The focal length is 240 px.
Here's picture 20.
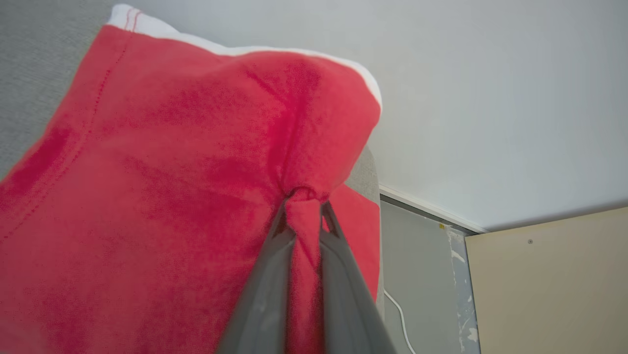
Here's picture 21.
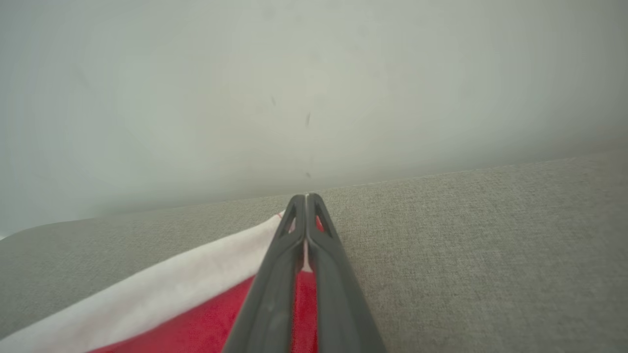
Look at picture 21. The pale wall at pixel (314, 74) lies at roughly 267 mm from the camera.
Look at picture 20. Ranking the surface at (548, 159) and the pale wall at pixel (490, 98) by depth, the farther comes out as the surface at (548, 159).
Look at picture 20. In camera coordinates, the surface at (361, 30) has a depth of 308 mm.
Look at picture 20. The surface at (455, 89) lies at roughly 360 mm from the camera.
